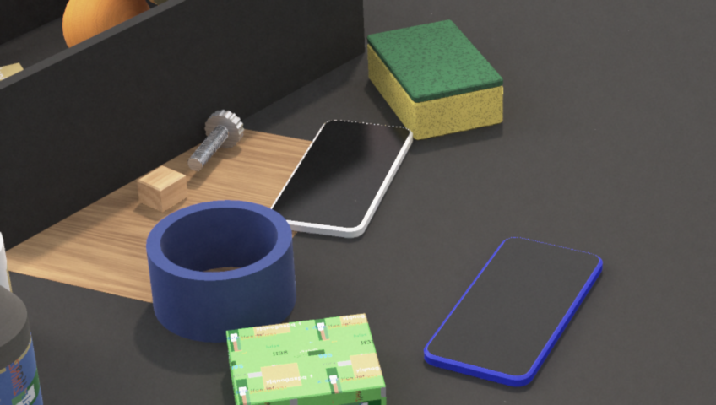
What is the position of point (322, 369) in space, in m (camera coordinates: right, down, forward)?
(-0.021, 0.099, 1.056)

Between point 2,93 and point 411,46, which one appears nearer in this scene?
point 2,93

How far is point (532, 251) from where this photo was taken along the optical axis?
3.894 ft

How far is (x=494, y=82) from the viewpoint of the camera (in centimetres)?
132.7

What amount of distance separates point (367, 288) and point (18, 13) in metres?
0.486

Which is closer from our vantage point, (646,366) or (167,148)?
(646,366)

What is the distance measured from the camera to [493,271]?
1.169 metres

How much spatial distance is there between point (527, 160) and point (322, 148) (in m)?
0.152

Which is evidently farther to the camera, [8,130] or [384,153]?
[384,153]

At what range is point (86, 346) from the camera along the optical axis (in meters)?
1.130

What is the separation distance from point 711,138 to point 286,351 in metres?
0.417

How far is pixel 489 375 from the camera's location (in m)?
1.079

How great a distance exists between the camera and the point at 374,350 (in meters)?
1.069

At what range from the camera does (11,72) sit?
4.662ft

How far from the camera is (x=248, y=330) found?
109.2 cm

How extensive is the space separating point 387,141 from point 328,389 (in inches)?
12.66

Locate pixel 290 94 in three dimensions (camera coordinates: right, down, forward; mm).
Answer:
(-54, -86, 1404)
